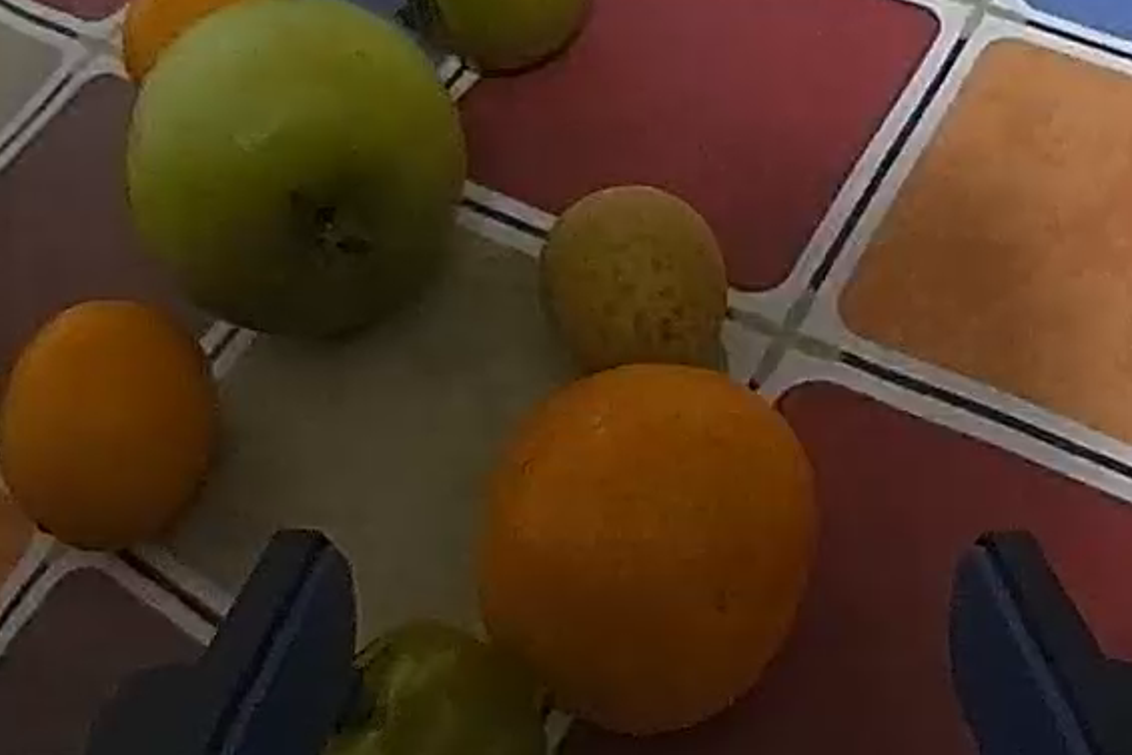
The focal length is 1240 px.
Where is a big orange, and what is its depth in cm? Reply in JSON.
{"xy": [650, 545], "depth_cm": 12.4}
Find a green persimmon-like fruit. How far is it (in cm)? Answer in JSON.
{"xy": [435, 745], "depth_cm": 12.4}
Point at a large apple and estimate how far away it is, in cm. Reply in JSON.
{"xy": [295, 165], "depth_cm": 15.6}
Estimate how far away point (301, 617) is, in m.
0.098
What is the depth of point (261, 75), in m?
0.157
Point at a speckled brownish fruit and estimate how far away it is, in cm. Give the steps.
Pixel: (636, 275)
Opposite edges: (542, 283), (726, 273)
Span in the image = √((726 - 542)² + (283 - 273)²) = 184 px
True span ≈ 2.5 cm
Depth = focal length · true span / span in the image = 1240 · 2.5 / 184 = 16.8 cm
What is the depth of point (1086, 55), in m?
0.204
